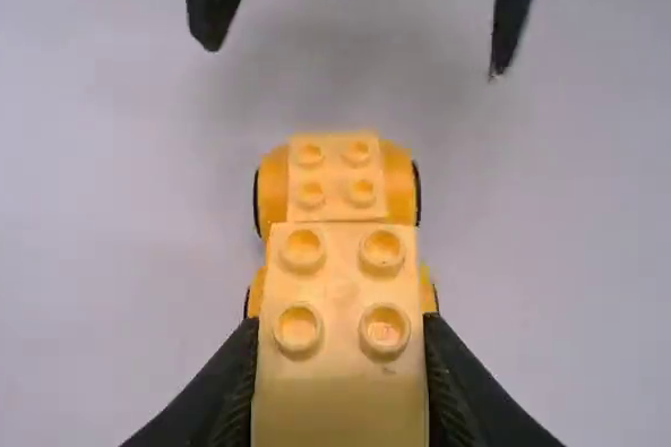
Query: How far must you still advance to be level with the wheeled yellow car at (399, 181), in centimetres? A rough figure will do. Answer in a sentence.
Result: Counting only the direction the gripper points, the wheeled yellow car at (399, 181) is ahead of the jaw tips by 5 centimetres.
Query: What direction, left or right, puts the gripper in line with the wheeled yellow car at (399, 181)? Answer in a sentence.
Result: Relative to my fingers, the wheeled yellow car at (399, 181) is on my right.
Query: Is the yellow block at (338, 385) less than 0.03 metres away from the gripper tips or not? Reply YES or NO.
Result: YES
